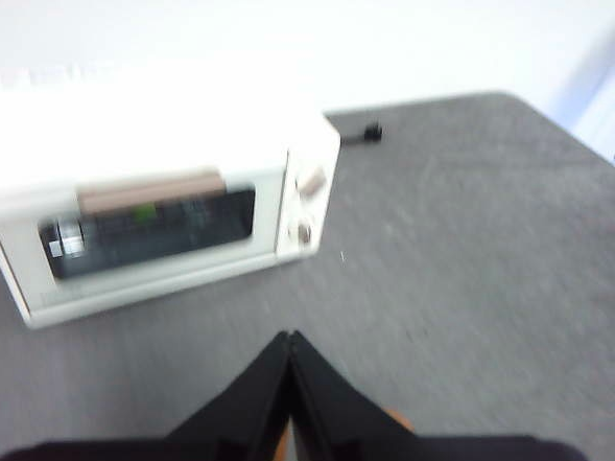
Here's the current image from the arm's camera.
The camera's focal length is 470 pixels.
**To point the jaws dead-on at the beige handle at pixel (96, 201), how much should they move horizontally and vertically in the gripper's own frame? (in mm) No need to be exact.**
left: 173 millimetres; down: 36 millimetres

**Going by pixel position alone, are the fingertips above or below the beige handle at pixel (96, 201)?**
below

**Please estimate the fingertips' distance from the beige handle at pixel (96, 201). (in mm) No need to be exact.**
356 millimetres

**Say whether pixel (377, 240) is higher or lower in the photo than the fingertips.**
higher

